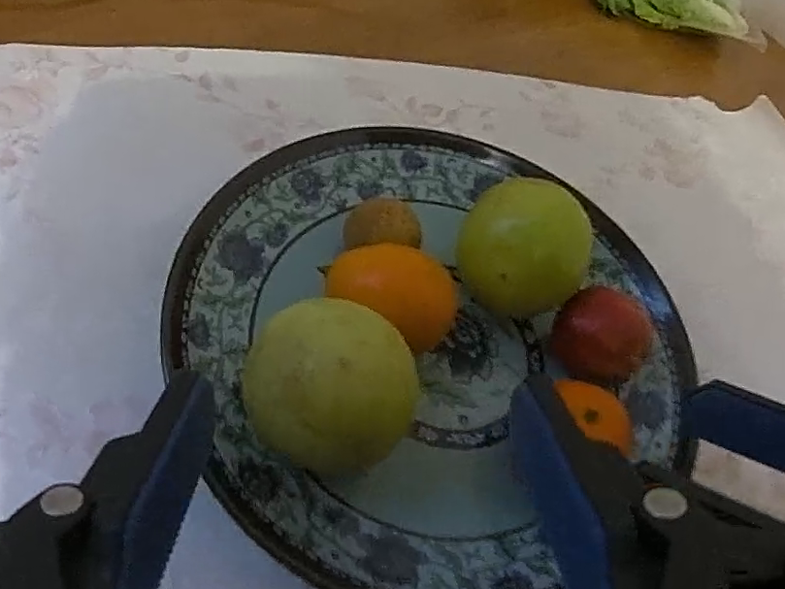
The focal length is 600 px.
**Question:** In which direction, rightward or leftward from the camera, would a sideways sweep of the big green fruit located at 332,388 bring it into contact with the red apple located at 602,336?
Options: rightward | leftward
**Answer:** rightward

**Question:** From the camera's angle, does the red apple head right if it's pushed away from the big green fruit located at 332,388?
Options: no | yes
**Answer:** yes

